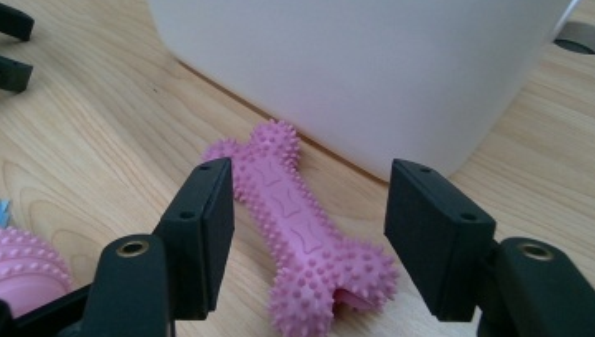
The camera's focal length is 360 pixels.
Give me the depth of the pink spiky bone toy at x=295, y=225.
6 inches.
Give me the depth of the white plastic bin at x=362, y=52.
6 inches.
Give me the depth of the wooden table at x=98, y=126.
10 inches.
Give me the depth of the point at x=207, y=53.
9 inches.
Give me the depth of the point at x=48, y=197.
8 inches.
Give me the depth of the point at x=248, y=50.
8 inches.
